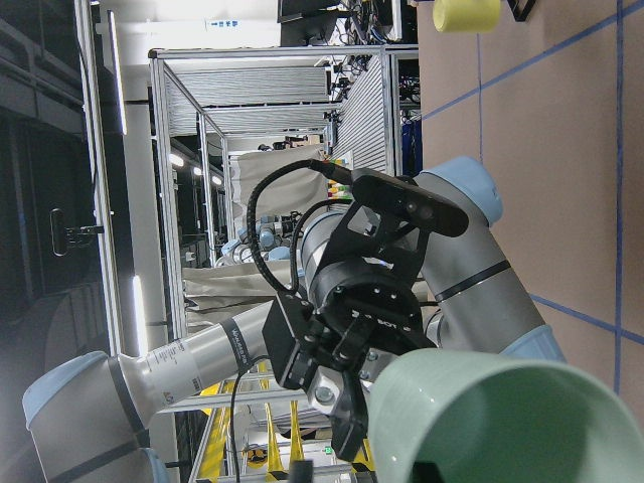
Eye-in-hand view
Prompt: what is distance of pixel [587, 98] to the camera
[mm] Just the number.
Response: 643

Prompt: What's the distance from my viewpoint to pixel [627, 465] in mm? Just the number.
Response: 195

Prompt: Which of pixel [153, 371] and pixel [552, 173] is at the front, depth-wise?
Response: pixel [153, 371]

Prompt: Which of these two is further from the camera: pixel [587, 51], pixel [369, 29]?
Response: pixel [369, 29]

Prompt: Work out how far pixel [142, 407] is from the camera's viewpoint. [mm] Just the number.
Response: 575

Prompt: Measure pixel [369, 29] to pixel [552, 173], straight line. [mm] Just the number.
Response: 1534

